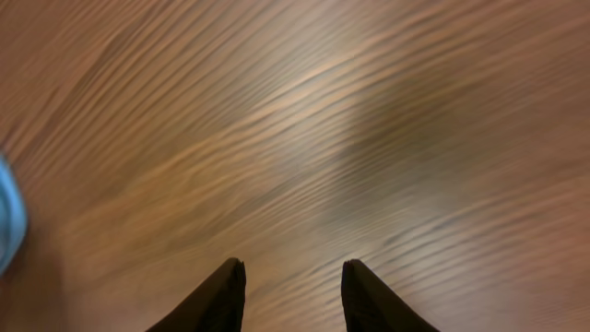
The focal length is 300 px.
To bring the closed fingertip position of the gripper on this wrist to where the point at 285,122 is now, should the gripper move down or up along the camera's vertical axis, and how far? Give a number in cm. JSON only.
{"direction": "up", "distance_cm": 7.2}

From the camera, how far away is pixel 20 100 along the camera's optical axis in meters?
0.310

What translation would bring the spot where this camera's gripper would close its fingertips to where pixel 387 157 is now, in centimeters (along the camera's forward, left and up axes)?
(16.2, -8.2, 4.1)

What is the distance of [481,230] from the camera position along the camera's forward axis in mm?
259

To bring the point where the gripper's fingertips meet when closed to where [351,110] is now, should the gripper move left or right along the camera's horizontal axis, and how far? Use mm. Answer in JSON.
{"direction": "right", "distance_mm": 50}

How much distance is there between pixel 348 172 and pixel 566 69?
0.176m

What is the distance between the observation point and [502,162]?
0.241 m

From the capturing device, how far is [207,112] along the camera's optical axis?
27.6cm

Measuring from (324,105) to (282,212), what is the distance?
0.109 m

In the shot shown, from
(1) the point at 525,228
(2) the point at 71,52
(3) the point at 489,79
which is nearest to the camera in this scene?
(3) the point at 489,79

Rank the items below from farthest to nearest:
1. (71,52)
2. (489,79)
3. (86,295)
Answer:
(86,295) > (71,52) > (489,79)

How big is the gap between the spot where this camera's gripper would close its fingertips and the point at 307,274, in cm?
22.3

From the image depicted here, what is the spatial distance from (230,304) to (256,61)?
0.218 metres

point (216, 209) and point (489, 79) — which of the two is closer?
point (489, 79)

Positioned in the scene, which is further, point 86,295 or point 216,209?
point 86,295

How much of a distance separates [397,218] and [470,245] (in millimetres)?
68

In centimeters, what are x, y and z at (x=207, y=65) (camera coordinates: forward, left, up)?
(26.3, 7.5, 8.8)

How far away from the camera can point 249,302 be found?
12.92 inches

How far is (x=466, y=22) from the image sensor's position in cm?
21.8

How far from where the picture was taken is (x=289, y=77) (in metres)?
0.253

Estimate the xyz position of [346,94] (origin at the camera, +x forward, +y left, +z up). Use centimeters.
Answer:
(24.8, -4.5, 5.8)

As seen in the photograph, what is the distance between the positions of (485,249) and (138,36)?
0.364m

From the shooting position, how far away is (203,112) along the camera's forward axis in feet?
0.906

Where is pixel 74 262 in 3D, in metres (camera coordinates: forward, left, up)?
(0.362, 0.267, -0.119)

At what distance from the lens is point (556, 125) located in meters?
0.226

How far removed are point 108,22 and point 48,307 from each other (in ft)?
1.235

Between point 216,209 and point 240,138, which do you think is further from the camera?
point 216,209
